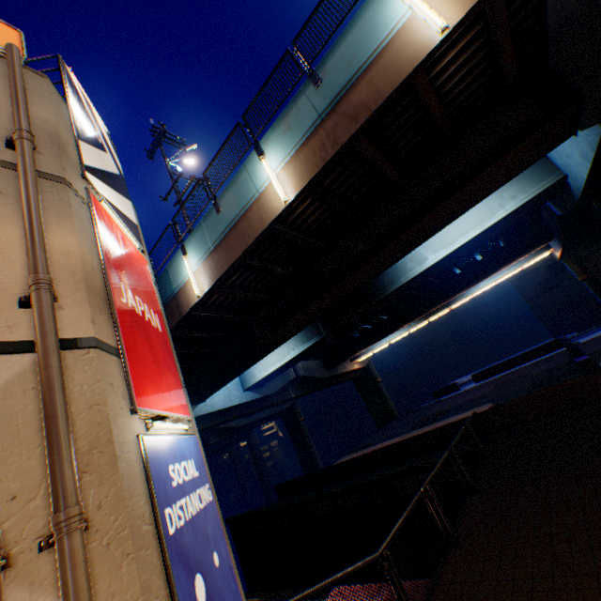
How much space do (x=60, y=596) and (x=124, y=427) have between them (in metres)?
1.55

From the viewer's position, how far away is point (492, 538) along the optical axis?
621 cm

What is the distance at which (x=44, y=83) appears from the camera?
593 centimetres

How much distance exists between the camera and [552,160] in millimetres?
11797

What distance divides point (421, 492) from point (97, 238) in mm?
8653

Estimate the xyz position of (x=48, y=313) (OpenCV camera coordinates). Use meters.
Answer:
(-2.86, 0.14, 3.41)

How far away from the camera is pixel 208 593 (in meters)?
4.21

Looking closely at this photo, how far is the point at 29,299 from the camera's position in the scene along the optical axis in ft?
11.6

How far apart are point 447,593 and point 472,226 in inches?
512

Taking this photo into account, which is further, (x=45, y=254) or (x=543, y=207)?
(x=543, y=207)

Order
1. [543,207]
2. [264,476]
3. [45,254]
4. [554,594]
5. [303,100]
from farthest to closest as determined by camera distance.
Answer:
[264,476], [543,207], [303,100], [554,594], [45,254]

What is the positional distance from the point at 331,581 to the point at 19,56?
419 inches

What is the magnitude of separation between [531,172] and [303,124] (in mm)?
10220

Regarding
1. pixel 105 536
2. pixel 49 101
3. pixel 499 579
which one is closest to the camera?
pixel 105 536

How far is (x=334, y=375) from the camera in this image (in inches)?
1267

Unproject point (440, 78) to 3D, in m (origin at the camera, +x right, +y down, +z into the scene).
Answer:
(3.47, -5.49, 7.43)

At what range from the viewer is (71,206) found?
482 cm

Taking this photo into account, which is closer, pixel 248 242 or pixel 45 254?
pixel 45 254

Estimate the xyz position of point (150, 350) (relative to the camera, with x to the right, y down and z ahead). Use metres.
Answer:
(-2.82, 0.95, 5.65)

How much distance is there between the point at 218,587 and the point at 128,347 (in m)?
3.92

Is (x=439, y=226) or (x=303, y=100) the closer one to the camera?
(x=303, y=100)

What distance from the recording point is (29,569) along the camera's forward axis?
2574mm

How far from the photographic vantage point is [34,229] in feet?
12.5
